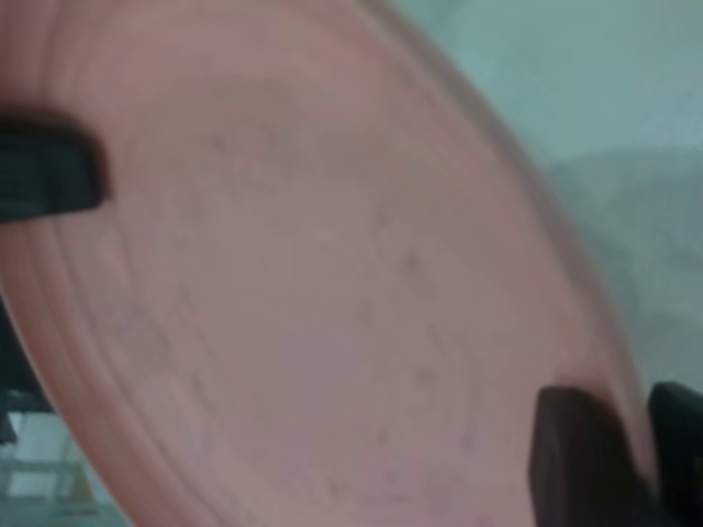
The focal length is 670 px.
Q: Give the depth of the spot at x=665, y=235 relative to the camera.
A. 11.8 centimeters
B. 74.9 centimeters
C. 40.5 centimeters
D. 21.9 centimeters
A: D
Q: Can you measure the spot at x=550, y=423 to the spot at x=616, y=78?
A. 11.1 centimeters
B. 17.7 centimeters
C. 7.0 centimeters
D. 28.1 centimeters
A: B
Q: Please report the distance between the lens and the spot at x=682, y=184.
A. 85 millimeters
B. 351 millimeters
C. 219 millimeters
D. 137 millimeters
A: C
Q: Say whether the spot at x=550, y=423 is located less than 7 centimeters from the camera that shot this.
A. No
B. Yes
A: A
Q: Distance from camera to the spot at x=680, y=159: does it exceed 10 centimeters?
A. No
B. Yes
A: B
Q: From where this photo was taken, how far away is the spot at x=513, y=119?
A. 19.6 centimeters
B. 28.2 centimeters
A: B
